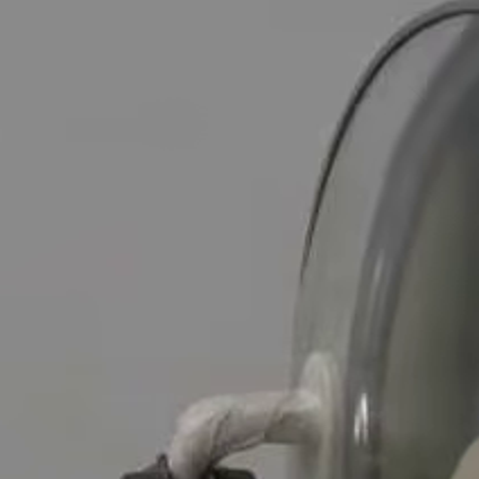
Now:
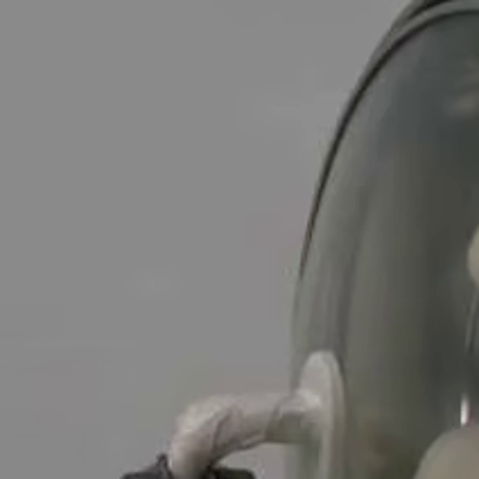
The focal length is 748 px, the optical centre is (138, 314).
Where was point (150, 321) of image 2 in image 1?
[179, 318]
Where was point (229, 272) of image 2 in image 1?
[259, 272]
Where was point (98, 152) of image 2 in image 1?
[135, 149]
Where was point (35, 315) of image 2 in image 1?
[66, 307]
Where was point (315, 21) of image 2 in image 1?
[354, 28]
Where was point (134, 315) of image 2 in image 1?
[164, 311]
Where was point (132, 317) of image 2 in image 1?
[162, 313]
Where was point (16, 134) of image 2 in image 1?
[55, 128]
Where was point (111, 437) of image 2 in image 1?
[137, 430]
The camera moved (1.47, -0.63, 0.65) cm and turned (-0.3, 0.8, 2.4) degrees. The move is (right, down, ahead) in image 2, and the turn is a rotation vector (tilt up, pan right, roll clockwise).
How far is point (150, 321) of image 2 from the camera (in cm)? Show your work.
In image 1: (179, 318)
Lens distortion: small
With the camera's turn undone = (179, 318) rotated by (0.3, -0.8, -2.4) degrees = (169, 313)
Disparity in x = 169 - 150 = 19 px
Pixels from centre = 169 - 138 = 31 px
Depth = (focal length * move right - pixels from centre * move ahead) / disparity = (748 * 1.47 - 31 * 0.65) / 19 = (1099.56 - 20.15) / 19 = 1079.41 / 19 = 56.8 cm
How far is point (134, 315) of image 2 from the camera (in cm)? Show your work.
In image 1: (164, 311)
Lens distortion: small
With the camera's turn undone = (164, 311) rotated by (0.3, -0.8, -2.4) degrees = (153, 306)
Disparity in x = 153 - 134 = 19 px
Pixels from centre = 153 - 138 = 15 px
Depth = (focal length * move right - pixels from centre * move ahead) / disparity = (748 * 1.47 - 15 * 0.65) / 19 = (1099.56 - 9.75) / 19 = 1089.81 / 19 = 57.4 cm
